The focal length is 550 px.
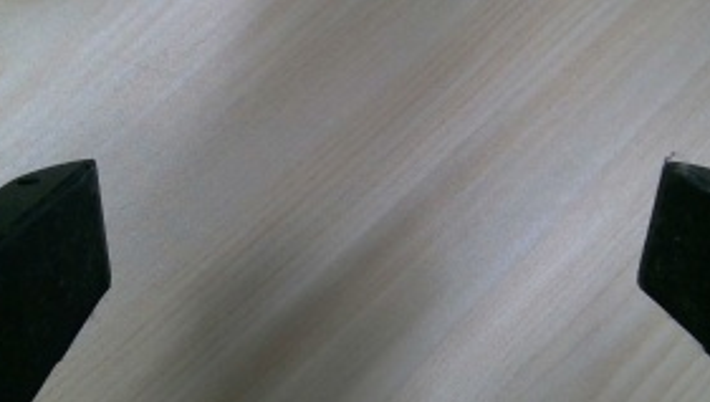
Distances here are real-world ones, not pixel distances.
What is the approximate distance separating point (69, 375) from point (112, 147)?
2.16 inches

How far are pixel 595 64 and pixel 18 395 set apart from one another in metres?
0.159

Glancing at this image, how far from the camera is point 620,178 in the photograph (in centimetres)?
15.7

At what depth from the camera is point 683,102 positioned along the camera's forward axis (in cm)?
16.4

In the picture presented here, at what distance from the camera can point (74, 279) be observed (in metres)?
0.079

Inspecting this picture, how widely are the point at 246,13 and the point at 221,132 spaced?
34mm

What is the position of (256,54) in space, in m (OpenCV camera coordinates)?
(-0.026, -0.039, 0.144)

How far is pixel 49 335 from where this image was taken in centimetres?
7.3

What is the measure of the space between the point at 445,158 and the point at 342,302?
0.047 metres

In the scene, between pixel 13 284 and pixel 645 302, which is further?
pixel 645 302

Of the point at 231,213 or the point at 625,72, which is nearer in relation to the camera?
the point at 231,213

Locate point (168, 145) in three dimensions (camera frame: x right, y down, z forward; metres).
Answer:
(-0.048, -0.014, 0.137)

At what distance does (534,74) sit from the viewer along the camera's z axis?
157 millimetres

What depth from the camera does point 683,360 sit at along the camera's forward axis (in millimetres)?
152

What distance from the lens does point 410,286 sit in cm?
14.3

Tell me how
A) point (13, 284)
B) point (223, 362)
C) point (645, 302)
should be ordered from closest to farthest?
point (13, 284) → point (223, 362) → point (645, 302)

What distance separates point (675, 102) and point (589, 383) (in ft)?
0.279

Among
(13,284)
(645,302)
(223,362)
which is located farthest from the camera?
(645,302)

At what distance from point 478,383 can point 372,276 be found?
0.038 metres

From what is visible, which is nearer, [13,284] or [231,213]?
[13,284]

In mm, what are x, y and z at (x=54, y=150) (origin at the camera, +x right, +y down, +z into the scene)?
(-75, -13, 133)

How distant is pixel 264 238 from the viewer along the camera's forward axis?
138 mm

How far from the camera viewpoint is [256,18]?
0.146 metres
